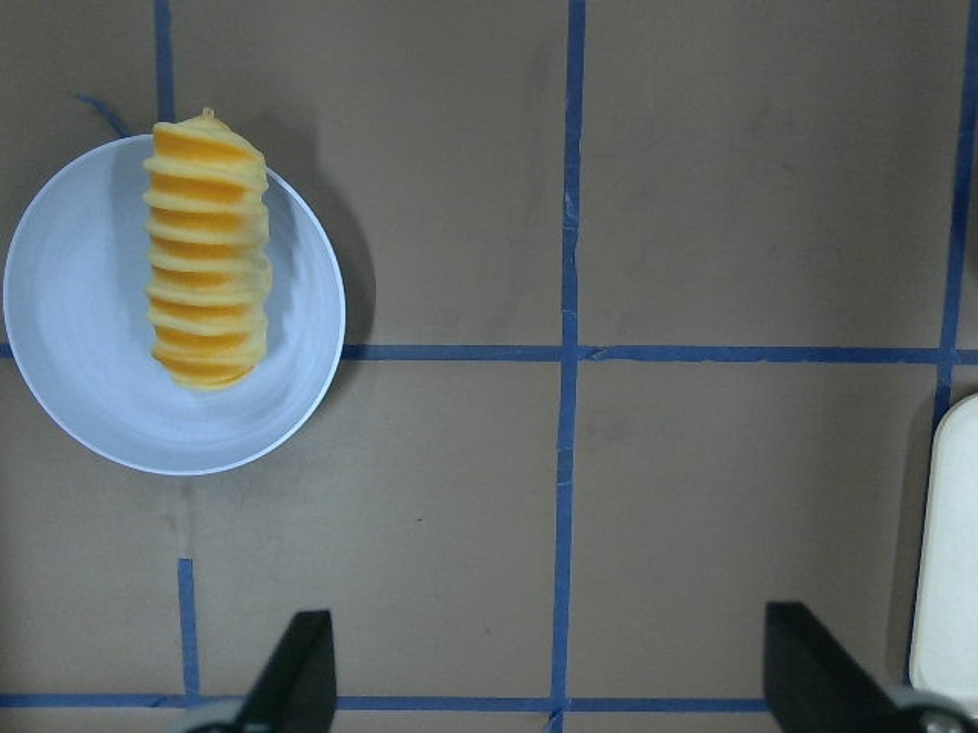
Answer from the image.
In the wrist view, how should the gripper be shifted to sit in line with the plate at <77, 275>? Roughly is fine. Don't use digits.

twenty-seven centimetres to the left, then eight centimetres up

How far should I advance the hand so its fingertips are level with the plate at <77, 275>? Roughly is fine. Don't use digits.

twenty-nine centimetres

